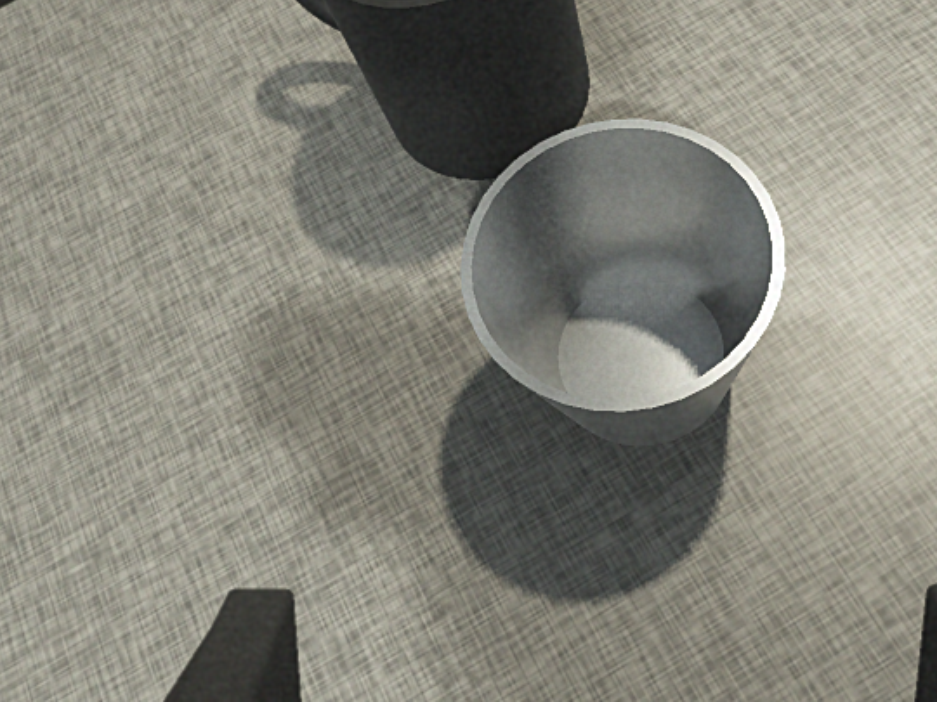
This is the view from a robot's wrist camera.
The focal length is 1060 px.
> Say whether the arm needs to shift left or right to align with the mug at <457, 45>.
left
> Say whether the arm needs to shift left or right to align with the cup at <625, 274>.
right
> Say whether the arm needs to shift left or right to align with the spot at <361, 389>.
left
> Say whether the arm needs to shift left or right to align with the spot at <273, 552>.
left
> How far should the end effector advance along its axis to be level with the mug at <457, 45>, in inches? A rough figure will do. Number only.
8
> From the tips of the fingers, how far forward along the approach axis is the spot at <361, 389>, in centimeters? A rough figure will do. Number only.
22
